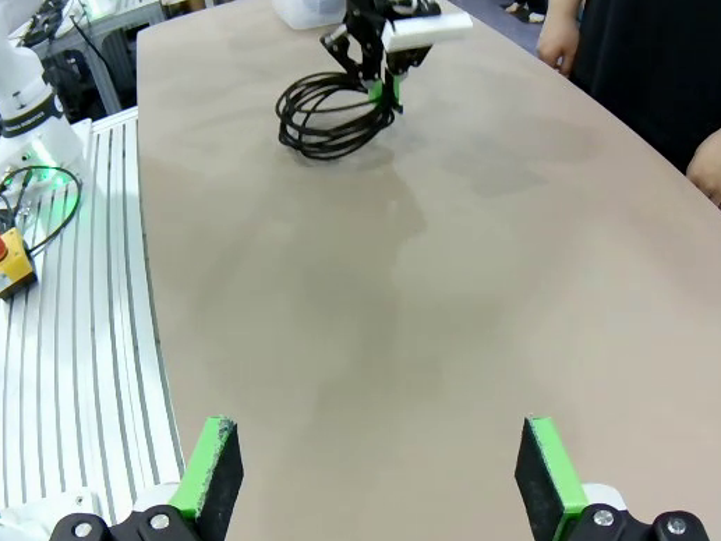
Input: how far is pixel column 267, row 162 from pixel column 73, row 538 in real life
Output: 51.3 cm
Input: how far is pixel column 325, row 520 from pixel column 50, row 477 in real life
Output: 37.5 cm
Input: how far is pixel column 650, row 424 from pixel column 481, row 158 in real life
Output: 33.2 cm
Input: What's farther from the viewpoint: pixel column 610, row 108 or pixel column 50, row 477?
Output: pixel column 610, row 108
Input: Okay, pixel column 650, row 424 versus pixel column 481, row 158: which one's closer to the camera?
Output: pixel column 650, row 424
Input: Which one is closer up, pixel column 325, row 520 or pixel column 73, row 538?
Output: pixel column 73, row 538
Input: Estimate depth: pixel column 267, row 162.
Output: 55.8 cm
